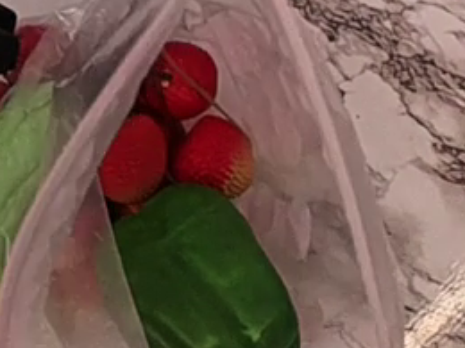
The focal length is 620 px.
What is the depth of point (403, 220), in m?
0.291
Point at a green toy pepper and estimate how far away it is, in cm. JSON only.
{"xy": [210, 293], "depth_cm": 22.5}
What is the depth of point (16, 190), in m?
0.232
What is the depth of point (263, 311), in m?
0.221
